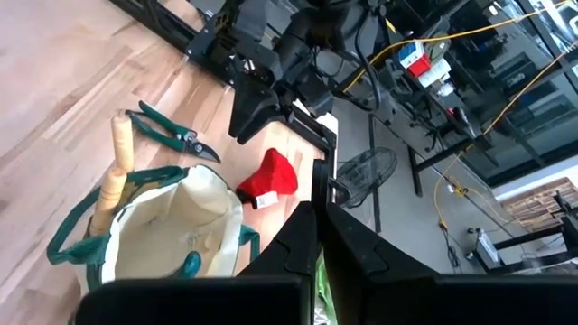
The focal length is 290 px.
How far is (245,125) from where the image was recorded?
384mm

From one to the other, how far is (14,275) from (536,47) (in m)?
4.875

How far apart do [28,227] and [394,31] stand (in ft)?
9.898

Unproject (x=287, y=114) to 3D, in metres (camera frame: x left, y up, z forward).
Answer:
(0.011, 0.075, 0.455)

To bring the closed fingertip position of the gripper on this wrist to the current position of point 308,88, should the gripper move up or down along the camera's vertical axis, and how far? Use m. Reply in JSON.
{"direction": "up", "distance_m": 0.117}

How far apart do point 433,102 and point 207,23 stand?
2.273 metres

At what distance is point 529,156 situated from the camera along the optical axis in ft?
15.266

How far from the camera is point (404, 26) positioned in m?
3.708

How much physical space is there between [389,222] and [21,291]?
8.400 feet

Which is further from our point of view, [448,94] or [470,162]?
[470,162]

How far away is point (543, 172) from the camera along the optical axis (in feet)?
14.974

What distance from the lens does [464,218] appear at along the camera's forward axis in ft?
12.182

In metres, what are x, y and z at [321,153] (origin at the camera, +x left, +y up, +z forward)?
(-0.074, 0.026, 0.801)

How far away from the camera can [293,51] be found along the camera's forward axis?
0.378 meters

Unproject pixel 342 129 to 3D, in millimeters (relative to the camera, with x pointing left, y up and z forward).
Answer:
(-459, 317, 2812)

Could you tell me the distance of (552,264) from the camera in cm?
279.1

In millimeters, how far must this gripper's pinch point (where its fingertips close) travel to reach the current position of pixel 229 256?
277

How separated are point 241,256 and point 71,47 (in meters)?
0.445

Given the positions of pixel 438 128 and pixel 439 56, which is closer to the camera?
pixel 439 56

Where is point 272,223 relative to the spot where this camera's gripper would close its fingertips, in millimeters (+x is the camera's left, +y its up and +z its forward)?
(54, -99, 460)

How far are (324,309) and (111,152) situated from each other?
0.382m

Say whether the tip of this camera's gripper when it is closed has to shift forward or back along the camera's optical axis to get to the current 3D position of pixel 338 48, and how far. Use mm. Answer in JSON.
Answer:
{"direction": "forward", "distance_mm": 231}

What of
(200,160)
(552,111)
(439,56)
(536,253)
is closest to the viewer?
(200,160)

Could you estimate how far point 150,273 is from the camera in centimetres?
38.7

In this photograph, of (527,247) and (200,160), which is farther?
(527,247)

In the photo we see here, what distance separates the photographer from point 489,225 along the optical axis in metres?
4.145

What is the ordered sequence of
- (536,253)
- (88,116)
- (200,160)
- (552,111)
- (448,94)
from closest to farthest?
(88,116)
(200,160)
(448,94)
(536,253)
(552,111)
